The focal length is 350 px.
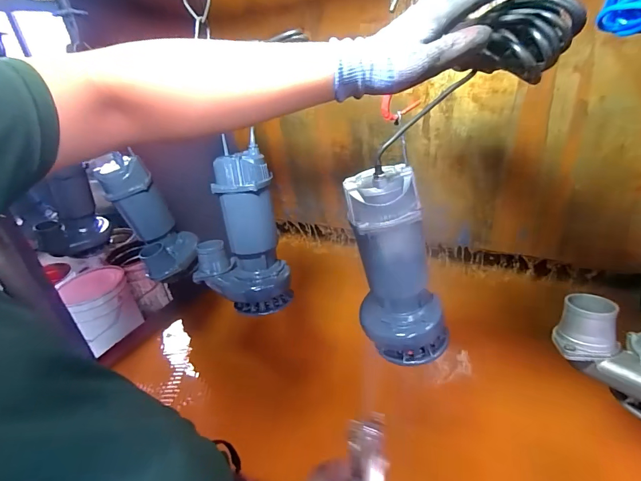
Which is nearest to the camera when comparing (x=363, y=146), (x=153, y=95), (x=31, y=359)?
(x=31, y=359)

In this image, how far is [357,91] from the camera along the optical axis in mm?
392

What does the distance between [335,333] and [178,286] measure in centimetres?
80.8

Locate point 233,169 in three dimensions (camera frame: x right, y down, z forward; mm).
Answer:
(-191, -156, 781)

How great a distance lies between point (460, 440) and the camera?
1.083m

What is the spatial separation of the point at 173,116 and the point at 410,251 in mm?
413

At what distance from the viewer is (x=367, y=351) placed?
134.6cm

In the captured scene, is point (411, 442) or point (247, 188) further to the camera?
point (411, 442)

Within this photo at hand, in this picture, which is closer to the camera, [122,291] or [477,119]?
[477,119]

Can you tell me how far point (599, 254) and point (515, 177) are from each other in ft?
1.269

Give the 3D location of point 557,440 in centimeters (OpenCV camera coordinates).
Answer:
(66.4, 55.9, 99.5)

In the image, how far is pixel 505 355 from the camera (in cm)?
127.1

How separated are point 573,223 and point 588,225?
4.2 cm

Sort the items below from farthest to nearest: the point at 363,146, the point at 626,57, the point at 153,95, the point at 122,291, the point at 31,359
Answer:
the point at 122,291 > the point at 363,146 > the point at 626,57 > the point at 153,95 > the point at 31,359

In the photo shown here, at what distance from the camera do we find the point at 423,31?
13.89 inches

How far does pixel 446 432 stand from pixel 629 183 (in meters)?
0.954

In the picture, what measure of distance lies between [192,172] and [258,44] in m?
1.110

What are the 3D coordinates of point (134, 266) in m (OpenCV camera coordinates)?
(-0.900, 0.126, 1.713)

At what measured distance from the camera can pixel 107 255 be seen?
188.9 centimetres

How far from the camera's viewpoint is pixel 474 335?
4.544 ft

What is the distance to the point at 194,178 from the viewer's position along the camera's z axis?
55.35 inches

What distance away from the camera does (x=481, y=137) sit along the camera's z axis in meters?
1.243

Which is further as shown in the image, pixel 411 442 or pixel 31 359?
pixel 411 442
